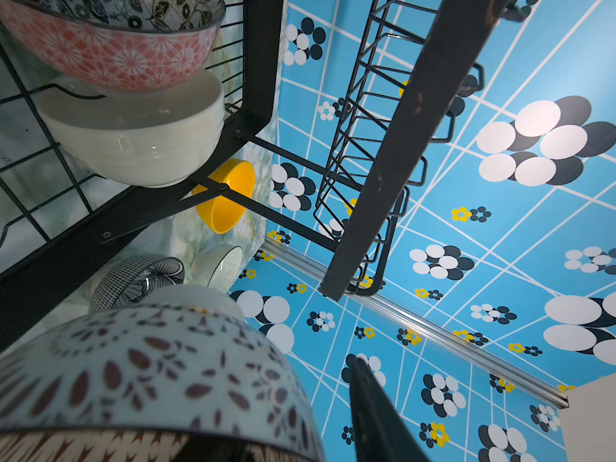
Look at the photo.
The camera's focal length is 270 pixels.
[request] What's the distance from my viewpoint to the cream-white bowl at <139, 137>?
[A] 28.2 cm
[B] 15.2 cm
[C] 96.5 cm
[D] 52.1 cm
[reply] B
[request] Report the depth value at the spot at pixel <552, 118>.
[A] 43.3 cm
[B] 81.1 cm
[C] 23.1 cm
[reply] A
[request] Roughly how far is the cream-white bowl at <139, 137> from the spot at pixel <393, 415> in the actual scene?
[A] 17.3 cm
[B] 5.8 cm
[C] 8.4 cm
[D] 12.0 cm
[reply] A
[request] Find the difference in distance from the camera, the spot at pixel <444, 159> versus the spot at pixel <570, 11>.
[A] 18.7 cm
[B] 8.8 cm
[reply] A
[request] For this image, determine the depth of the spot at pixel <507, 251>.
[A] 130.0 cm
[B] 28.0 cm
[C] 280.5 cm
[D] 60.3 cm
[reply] D
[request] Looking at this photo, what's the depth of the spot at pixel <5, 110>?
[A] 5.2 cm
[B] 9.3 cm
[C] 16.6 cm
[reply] C
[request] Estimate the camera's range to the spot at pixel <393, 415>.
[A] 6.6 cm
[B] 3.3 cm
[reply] A
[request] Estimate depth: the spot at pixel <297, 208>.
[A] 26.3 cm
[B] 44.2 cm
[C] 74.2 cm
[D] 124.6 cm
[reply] C
